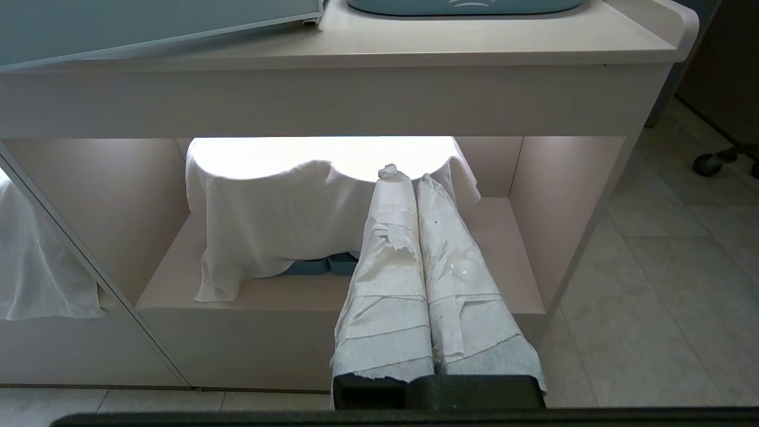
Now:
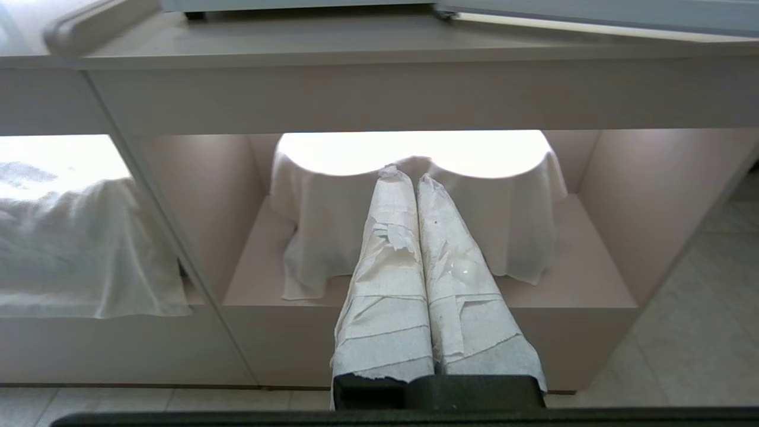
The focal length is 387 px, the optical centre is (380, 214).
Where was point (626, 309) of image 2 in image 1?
[537, 314]
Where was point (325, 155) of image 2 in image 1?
[230, 158]
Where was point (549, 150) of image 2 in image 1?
[454, 155]
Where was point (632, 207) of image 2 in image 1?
[544, 212]
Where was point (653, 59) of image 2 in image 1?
[495, 66]
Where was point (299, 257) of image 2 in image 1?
[210, 259]
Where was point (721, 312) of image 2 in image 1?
[662, 316]
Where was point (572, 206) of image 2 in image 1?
[502, 210]
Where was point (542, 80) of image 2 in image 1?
[390, 87]
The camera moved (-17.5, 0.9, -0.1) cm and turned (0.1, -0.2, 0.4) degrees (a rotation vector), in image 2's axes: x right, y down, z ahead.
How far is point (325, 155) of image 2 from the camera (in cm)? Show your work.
Match in image 1: (230, 158)
Lens distortion: small
Corrected for the turn = (230, 158) rotated by (-0.1, 0.2, -0.4) degrees = (231, 160)
Shift in x = 231 − 325 = -94 px
Pixels from centre = 231 − 380 = -149 px
Depth = (focal length × move right − pixels from centre × move ahead) ÷ shift = (387 × (-17.5) − (-149) × (-0.1)) ÷ (-94) = (-6772.5 − 14.9) ÷ (-94) = -6787.4 ÷ (-94) = 72.2 cm
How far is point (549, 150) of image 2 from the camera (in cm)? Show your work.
Match in image 1: (454, 155)
Lens distortion: small
Corrected for the turn = (454, 155) rotated by (-0.1, 0.2, -0.4) degrees = (455, 155)
Shift in x = 455 − 549 = -94 px
Pixels from centre = 455 − 380 = 75 px
Depth = (focal length × move right − pixels from centre × move ahead) ÷ shift = (387 × (-17.5) − 75 × (-0.1)) ÷ (-94) = (-6772.5 − (-7.5)) ÷ (-94) = -6765 ÷ (-94) = 72.0 cm
